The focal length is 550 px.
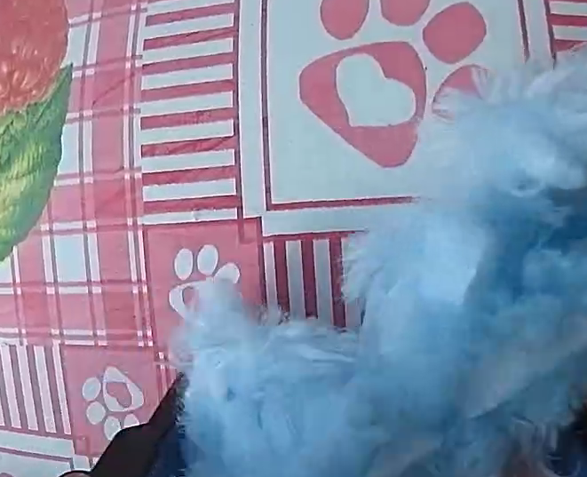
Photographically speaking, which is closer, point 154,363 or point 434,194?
point 434,194

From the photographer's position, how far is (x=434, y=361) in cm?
9.0

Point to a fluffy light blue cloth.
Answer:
[473,306]

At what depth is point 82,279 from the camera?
0.130 metres

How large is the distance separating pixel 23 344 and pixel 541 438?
12.7cm

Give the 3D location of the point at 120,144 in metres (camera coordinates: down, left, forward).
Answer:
(-0.023, 0.043, 0.127)

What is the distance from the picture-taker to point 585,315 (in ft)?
0.276

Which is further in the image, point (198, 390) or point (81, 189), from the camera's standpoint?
point (81, 189)

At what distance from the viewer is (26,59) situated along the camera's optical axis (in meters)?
0.132

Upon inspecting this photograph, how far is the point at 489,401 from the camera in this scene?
8.8 cm

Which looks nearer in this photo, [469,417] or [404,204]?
[469,417]

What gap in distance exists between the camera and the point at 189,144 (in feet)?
0.410

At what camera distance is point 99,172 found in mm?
128

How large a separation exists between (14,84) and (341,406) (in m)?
0.118

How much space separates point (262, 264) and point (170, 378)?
3.6cm

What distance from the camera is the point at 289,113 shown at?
0.121 m

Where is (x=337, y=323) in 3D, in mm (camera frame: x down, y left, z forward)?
(19, -10, 120)

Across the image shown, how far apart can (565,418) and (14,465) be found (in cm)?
14.4
